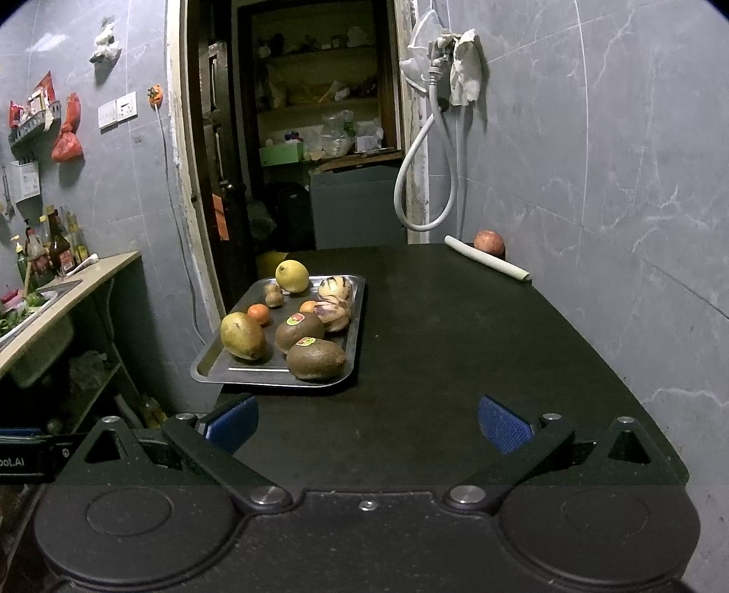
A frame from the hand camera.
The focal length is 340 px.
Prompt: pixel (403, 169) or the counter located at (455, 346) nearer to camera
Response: The counter located at (455, 346).

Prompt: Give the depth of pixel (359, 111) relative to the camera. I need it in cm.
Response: Approx. 197.5 cm.

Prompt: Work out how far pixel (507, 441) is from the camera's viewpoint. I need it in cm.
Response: Approx. 10.1 cm.

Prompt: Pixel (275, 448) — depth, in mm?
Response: Approx. 293 mm.

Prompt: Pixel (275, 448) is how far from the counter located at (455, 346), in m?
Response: Approx. 0.253 m.

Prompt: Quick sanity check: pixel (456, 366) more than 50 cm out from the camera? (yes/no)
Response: No.

